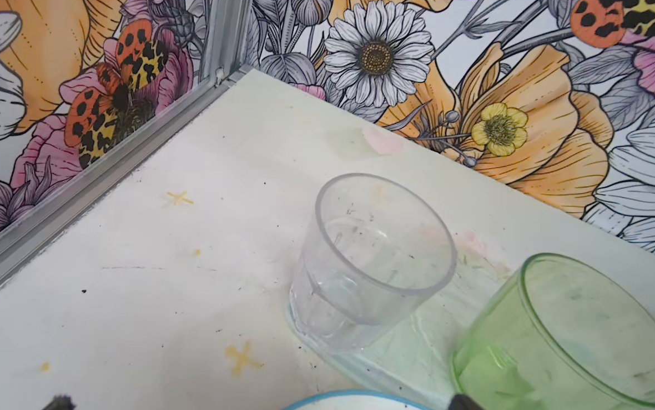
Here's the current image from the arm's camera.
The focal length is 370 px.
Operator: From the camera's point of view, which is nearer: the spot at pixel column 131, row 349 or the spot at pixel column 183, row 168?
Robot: The spot at pixel column 131, row 349.
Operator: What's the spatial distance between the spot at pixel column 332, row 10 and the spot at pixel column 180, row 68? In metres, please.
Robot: 0.196 m.
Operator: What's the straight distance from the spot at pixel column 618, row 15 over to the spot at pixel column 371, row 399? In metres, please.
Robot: 0.412 m.
